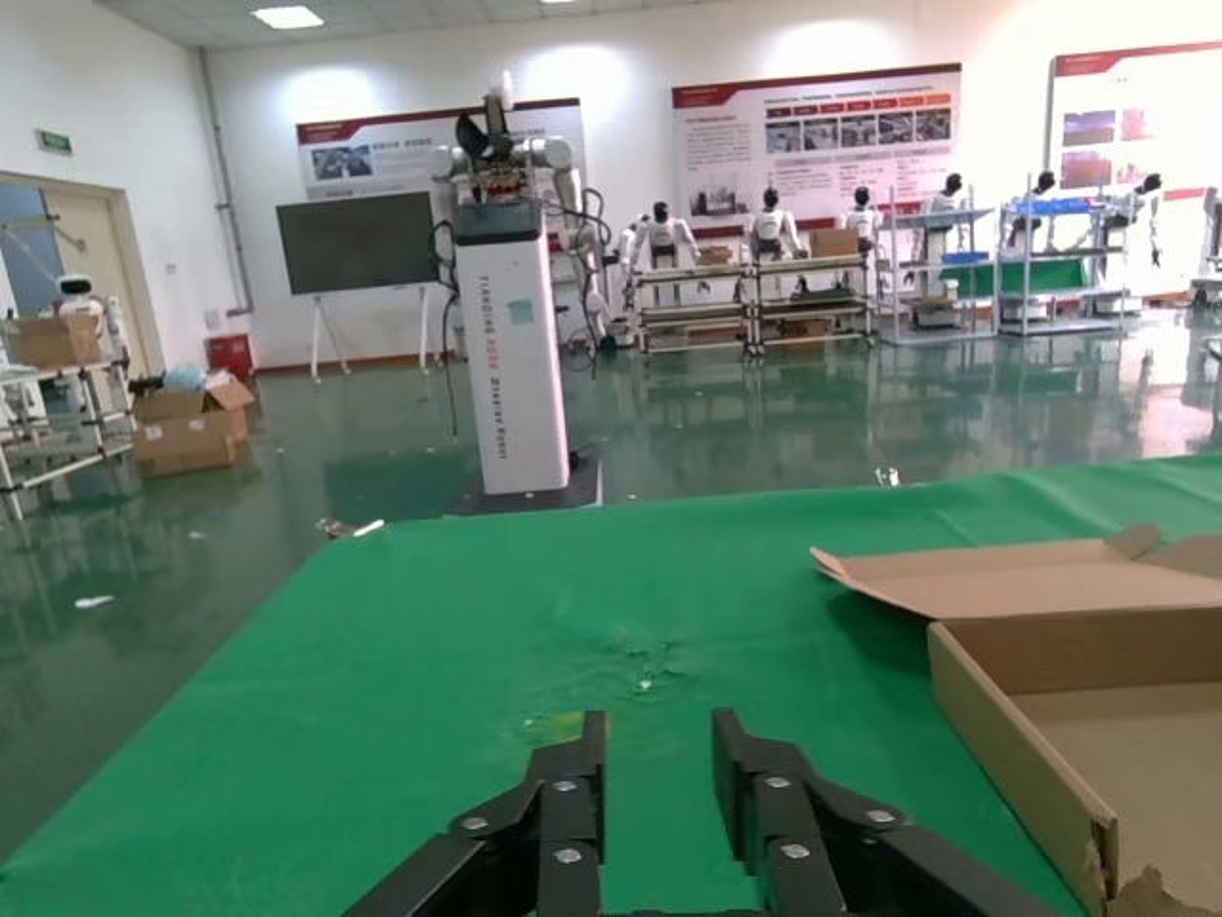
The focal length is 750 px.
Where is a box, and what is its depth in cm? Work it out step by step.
Position in the image: (41, 342)
Edges: (49, 317), (53, 366)
Span in the image = √((53 - 49)² + (366 - 317)²) = 49 px
Actual span ≈ 28.8 cm
Depth = focal length × actual span / span in the image = 750 × 28.8 / 49 = 440.8 cm
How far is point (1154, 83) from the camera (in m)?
6.033
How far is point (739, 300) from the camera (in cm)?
598.2
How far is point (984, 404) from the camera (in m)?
4.054
